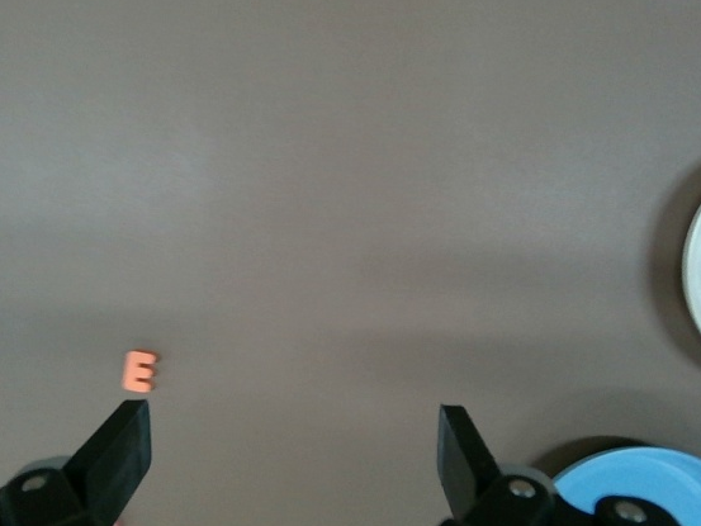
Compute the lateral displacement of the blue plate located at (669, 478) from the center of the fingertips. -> 28.7cm right
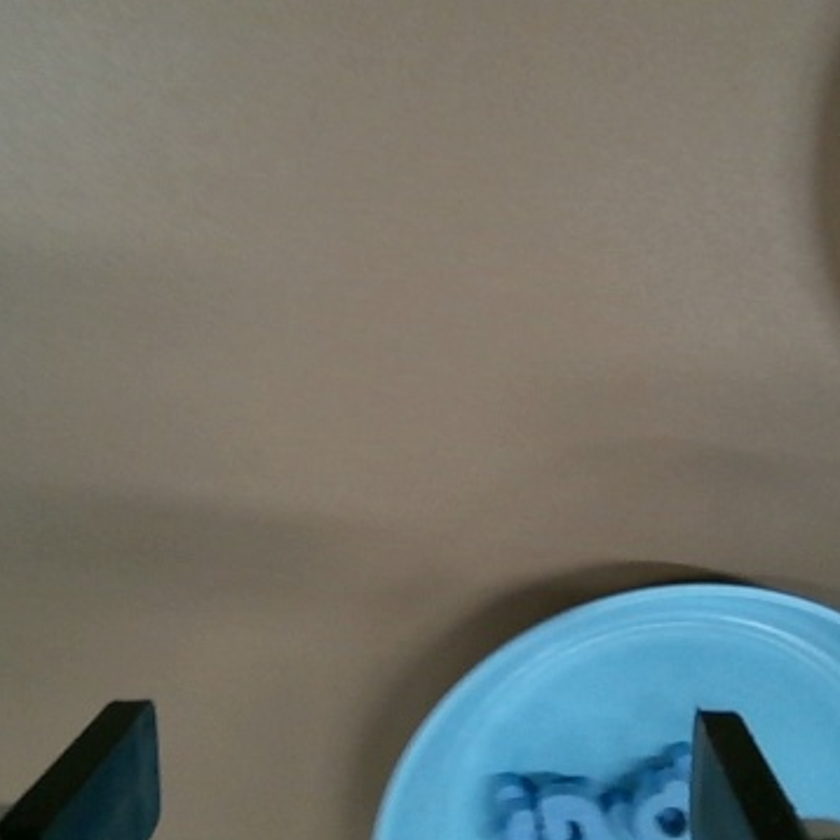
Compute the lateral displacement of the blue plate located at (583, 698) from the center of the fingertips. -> 4.2cm right
